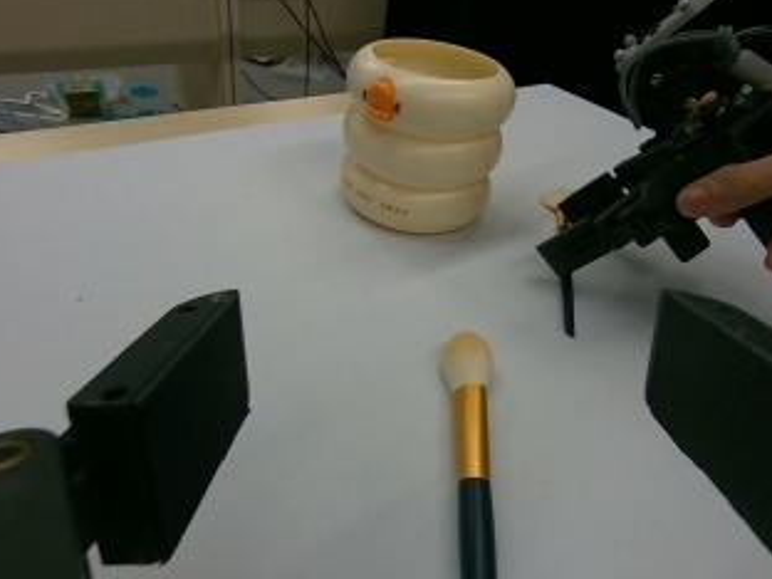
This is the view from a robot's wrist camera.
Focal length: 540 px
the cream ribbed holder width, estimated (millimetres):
95
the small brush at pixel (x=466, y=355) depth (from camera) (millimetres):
249
